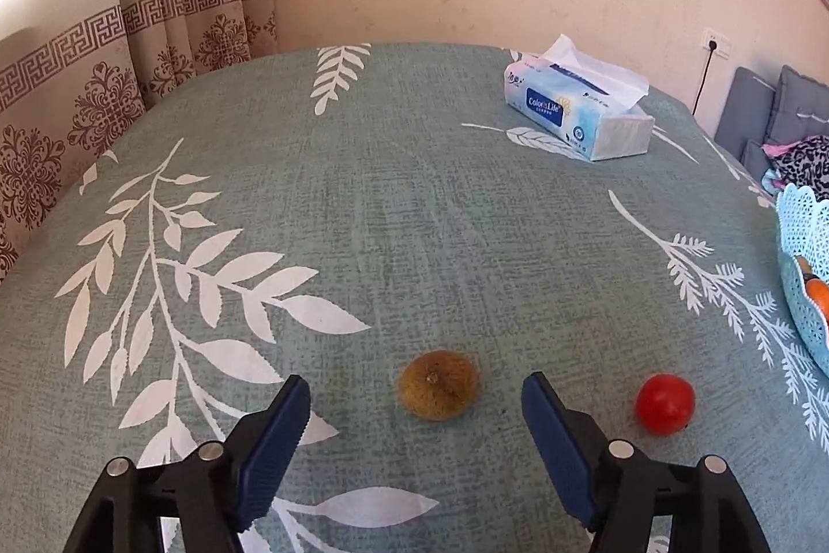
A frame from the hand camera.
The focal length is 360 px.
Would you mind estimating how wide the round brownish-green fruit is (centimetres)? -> 2.9 cm.
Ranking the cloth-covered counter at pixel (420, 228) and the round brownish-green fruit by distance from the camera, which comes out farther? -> The cloth-covered counter.
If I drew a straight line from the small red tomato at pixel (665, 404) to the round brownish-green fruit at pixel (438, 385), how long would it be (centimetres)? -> 9.2 cm.
